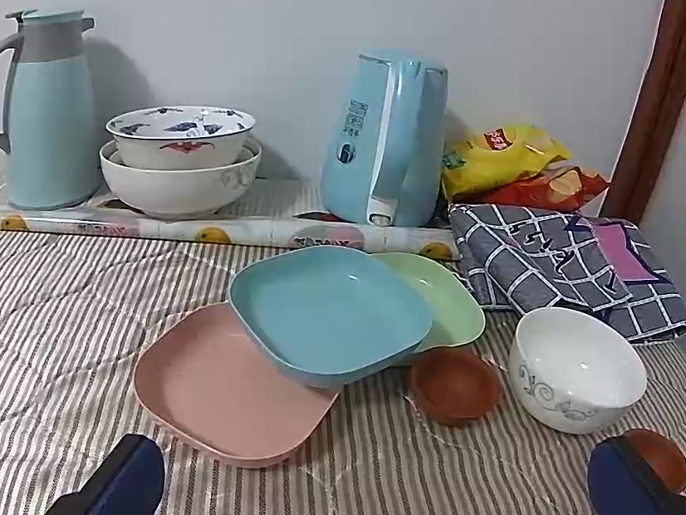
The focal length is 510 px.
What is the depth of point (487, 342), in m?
0.481
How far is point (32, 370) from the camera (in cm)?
34.5
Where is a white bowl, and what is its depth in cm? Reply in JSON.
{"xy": [576, 375], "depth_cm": 43.1}
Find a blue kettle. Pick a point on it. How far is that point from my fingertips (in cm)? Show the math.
Where the fingertips would meet: pixel (376, 427), depth: about 13.1 cm
Blue kettle: pixel (383, 160), depth: about 50.3 cm
Forward = object depth - fingertip depth = 50.3 - 13.1 = 37.2 cm
Right of the fingertips: about 0.6 cm
Down from the fingertips: about -16.9 cm
Total distance = sqrt(forward^2 + right^2 + down^2) = sqrt(37.2^2 + 0.6^2 + (-16.9)^2) = 40.9 cm
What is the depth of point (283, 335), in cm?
39.1
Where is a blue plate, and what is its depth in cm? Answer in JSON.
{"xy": [332, 314], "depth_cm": 41.8}
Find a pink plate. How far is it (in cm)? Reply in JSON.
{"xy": [203, 378], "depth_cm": 37.6}
